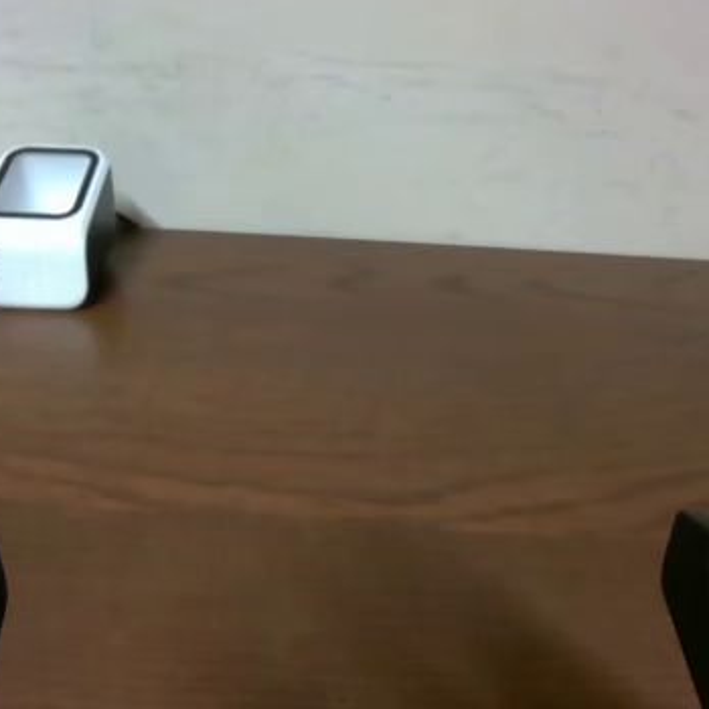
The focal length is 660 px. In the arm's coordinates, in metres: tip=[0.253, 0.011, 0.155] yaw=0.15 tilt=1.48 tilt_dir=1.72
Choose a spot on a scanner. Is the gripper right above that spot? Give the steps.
Scanner: pixel (37, 229)
Spot straight below the gripper: below the picture
Error right in the picture: about -0.194 m
Error up in the picture: about 0.366 m
Picture right, in the arm's axes = (cos(yaw), sin(yaw)) = (cos(0.15), sin(0.15)) = (0.989, 0.149)
Picture up, in the arm's axes = (-sin(yaw), cos(yaw)) = (-0.149, 0.989)
Move = error right * picture right + error up * picture up = -0.194 * (0.989, 0.149) + 0.366 * (-0.149, 0.989) = (-0.246, 0.333) m
Target = tip + move = (0.253, 0.011) + (-0.246, 0.333) = (0.007, 0.344) m
Length of the move = sqrt((-0.246)^2 + 0.333^2) = 0.414 m
Lined up (within 0.02 m)? 0.414 >= 0.02, so no
